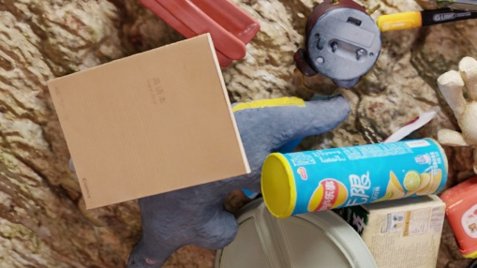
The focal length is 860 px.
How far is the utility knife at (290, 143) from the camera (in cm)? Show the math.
Opposite edges: (252, 100), (252, 199)
Physical span across the view ≈ 11.6 cm
Apparent span = 199 - 100 = 99 px
Distance from the camera = focal length × physical span / apparent span = 860 × 11.6 / 99 = 100.8 cm
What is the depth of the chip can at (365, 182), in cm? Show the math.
Opposite edges: (261, 187), (447, 168)
Physical span across the view ≈ 21.2 cm
Apparent span = √((447 - 261)² + (187 - 168)²) = 187 px
Distance from the camera = focal length × physical span / apparent span = 860 × 21.2 / 187 = 97.5 cm
